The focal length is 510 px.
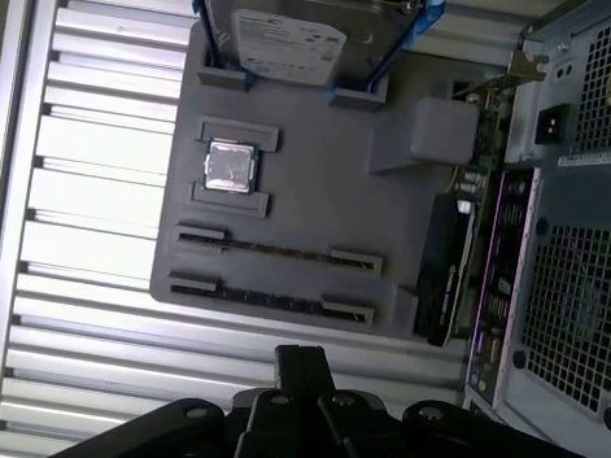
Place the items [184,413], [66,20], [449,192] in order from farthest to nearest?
[66,20], [449,192], [184,413]

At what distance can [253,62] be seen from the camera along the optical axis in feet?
1.06

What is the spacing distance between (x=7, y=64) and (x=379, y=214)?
294mm

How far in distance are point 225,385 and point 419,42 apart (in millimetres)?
293

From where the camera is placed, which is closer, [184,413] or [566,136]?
[184,413]

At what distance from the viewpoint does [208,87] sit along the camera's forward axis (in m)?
0.36

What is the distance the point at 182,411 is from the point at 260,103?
288 mm

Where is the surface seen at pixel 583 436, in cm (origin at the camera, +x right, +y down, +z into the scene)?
(13.2, 9.9, 26.0)

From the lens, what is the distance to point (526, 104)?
377 millimetres

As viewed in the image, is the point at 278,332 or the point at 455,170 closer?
the point at 455,170

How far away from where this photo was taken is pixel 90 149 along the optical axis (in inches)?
14.28

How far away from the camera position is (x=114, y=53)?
14.18 inches

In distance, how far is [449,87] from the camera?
1.113 feet

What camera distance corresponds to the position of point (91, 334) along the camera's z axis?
372 mm

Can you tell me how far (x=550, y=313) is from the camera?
0.992 ft

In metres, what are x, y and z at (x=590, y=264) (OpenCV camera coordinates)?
(0.145, 0.018, 0.274)

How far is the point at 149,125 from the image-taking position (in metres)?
0.36

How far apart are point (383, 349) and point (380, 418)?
288mm

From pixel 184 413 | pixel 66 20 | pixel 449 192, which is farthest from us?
pixel 66 20

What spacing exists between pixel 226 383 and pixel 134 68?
243 millimetres

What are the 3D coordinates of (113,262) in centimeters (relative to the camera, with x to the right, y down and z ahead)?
(-14.1, 2.5, 36.9)

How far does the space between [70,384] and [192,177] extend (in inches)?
7.11
